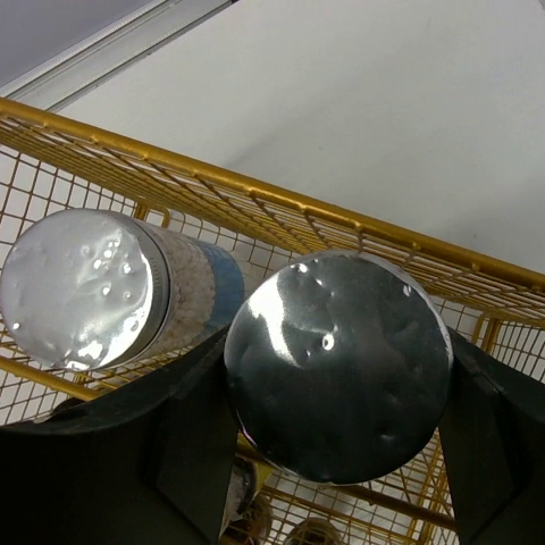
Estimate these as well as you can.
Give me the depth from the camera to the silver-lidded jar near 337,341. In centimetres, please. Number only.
10.6
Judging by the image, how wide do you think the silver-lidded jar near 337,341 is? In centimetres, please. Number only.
5.5
